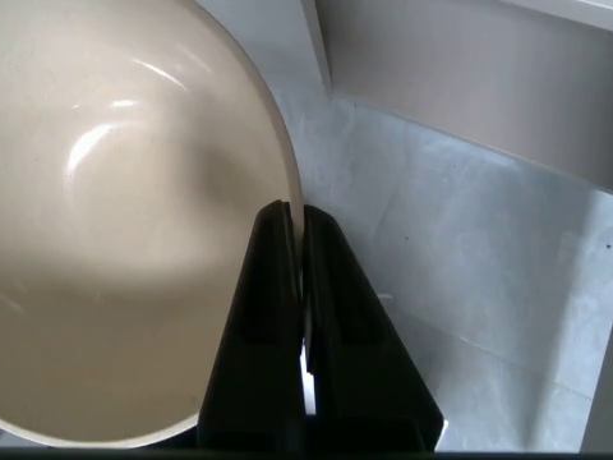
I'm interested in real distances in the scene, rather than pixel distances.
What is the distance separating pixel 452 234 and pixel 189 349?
59.1 cm

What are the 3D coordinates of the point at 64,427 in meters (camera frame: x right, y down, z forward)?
(-0.089, 0.073, 0.144)

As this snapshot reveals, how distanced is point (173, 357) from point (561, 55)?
559mm

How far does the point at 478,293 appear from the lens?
0.68m

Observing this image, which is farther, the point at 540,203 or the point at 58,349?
the point at 540,203

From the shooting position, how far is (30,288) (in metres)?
0.18

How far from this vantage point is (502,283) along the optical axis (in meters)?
0.68

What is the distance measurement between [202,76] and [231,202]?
0.05 m

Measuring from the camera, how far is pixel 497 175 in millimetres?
679

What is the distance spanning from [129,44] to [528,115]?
50.5cm

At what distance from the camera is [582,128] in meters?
0.52

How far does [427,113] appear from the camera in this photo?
54.4cm

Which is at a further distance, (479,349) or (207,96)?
(479,349)

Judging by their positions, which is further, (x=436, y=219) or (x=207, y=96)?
(x=436, y=219)

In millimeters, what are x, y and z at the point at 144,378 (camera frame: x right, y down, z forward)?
(-65, 60, 161)

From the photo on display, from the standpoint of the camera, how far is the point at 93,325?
0.581ft

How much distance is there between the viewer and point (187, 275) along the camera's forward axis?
0.596ft

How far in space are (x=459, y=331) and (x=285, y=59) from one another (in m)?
0.49

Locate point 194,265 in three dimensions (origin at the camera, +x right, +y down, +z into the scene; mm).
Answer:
(-50, 16, 181)

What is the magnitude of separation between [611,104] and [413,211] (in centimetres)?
27.7

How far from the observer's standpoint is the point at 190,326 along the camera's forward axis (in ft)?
0.57
